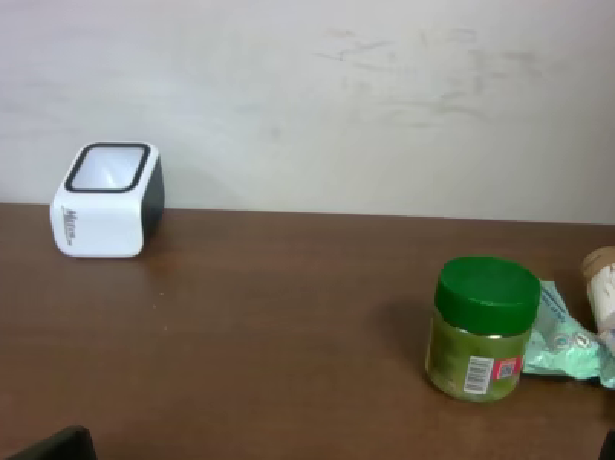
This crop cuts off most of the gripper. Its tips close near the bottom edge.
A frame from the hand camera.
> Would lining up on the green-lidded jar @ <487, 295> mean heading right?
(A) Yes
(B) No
(A)
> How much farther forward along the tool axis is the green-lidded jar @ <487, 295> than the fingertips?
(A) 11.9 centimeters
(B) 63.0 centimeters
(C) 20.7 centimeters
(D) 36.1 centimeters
(C)
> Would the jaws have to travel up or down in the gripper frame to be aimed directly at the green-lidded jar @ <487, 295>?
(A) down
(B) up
(A)
